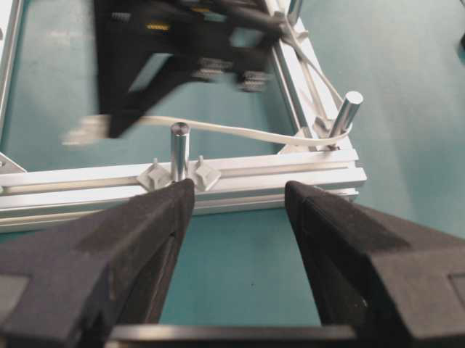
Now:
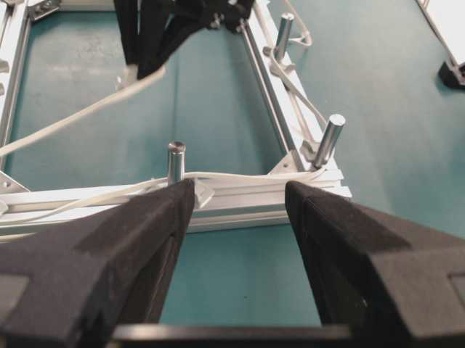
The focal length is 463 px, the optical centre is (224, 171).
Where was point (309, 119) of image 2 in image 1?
[321, 91]
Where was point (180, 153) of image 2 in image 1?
[185, 135]
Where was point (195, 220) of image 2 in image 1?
[201, 202]
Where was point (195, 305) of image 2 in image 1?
[199, 293]
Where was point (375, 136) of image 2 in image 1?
[392, 111]
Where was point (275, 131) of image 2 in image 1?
[286, 105]
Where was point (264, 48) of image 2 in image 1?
[275, 13]
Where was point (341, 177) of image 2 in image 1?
[356, 157]
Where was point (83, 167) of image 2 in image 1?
[82, 143]
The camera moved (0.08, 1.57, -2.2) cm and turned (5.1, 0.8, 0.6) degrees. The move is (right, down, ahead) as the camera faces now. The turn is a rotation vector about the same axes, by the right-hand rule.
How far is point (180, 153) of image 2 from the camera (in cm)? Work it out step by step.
Match in image 1: (185, 135)
Lens distortion: small
With the camera's turn undone = (185, 135) rotated by (-5.1, -0.8, -0.6) degrees = (178, 177)
Disparity in y = 177 - 153 = 24 px
Pixels from centre = 177 - 171 = 6 px
Depth = (focal length · move down - pixels from centre · move ahead) / disparity = (463 · 1.57 - 6 · (-2.2)) / 24 = (726.91 - (-13.2)) / 24 = 740.11 / 24 = 30.8 cm
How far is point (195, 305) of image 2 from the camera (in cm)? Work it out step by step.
Match in image 1: (199, 293)
Lens distortion: small
With the camera's turn undone = (199, 293) rotated by (-5.1, -0.8, -0.6) degrees = (193, 339)
Disparity in y = 339 - 305 = 34 px
Pixels from centre = 339 - 171 = 168 px
Depth = (focal length · move down - pixels from centre · move ahead) / disparity = (463 · 1.57 - 168 · (-2.2)) / 34 = (726.91 - (-369.6)) / 34 = 1096.51 / 34 = 32.3 cm
